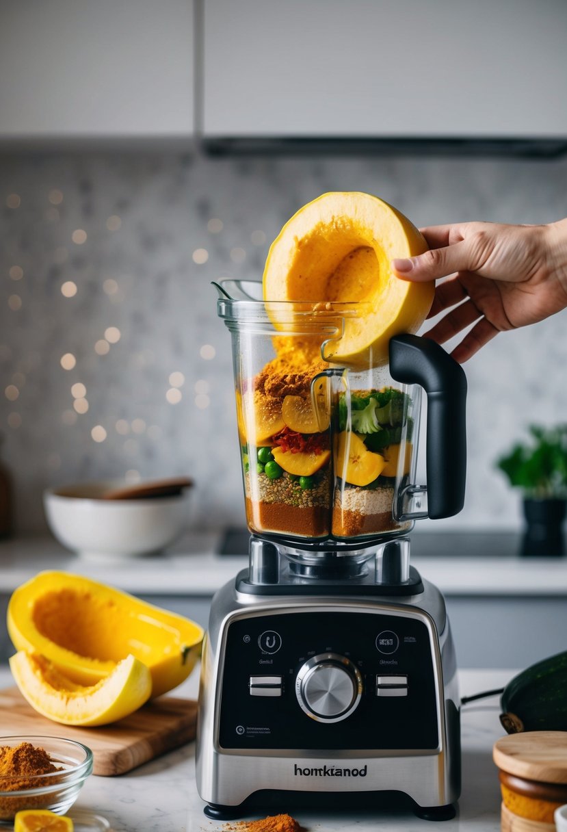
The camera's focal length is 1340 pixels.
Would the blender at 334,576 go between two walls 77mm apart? No
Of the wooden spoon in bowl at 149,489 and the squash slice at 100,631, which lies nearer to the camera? The squash slice
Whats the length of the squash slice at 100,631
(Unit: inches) 6.8in
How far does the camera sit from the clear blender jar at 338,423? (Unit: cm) 99.8cm
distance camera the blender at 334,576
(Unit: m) 1.021m
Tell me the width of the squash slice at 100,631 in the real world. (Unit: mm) 89mm
